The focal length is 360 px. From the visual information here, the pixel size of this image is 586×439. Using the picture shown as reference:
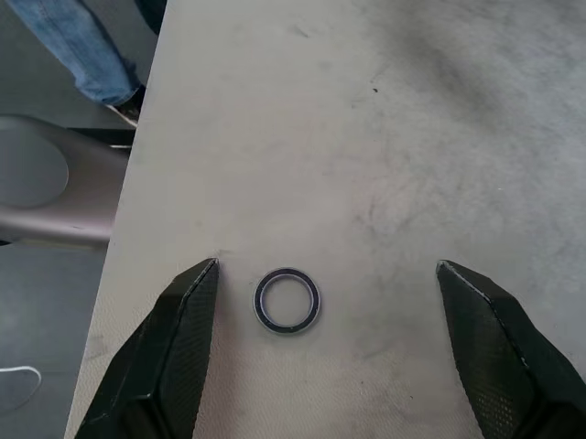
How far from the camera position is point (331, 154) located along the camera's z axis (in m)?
0.124

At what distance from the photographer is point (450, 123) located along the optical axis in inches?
5.09

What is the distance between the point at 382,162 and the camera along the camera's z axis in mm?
123

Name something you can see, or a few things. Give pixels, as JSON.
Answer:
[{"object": "small ring", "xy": [287, 299]}]

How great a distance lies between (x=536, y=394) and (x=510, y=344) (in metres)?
0.010

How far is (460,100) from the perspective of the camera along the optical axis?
0.133m

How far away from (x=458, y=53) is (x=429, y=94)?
0.084 ft

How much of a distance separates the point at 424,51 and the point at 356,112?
0.138 feet

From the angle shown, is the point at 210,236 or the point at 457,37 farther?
the point at 457,37

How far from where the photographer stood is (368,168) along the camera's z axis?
122mm

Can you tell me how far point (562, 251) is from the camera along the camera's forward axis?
112 mm

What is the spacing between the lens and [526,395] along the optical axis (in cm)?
6.4

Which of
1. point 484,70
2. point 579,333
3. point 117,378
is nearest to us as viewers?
point 117,378

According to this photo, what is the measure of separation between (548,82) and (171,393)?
0.164m

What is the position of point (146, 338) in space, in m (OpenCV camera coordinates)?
(-0.028, 0.024, 0.072)

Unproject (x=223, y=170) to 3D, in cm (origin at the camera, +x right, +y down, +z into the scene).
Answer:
(-2.1, -1.6, 12.0)

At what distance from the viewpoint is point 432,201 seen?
0.118 meters

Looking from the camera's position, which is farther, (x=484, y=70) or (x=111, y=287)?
(x=484, y=70)
